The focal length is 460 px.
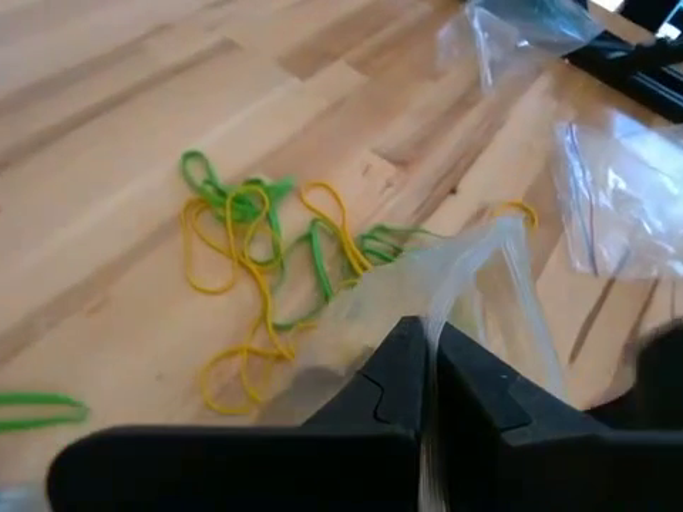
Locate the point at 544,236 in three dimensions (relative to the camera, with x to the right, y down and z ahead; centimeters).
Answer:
(16.7, -1.6, 37.0)

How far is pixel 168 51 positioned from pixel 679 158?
501 mm

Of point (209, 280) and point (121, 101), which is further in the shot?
point (121, 101)

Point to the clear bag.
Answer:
(468, 290)

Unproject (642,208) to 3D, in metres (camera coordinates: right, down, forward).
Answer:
(0.275, -0.044, 0.404)

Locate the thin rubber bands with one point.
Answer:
(263, 256)

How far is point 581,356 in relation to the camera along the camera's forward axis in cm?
31.4

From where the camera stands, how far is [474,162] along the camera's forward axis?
0.401 meters

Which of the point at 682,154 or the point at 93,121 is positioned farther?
the point at 682,154

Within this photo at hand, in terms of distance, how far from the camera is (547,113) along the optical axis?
1.516 feet

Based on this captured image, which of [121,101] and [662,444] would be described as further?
[121,101]

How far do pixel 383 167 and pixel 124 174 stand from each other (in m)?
0.194

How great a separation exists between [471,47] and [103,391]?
0.479 meters

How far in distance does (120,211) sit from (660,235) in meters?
0.437

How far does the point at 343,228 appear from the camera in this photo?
0.336 m

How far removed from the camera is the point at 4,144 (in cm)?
32.6

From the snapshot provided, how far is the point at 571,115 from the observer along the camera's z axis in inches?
18.34

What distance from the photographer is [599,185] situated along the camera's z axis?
41.2 centimetres

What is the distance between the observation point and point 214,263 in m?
0.305
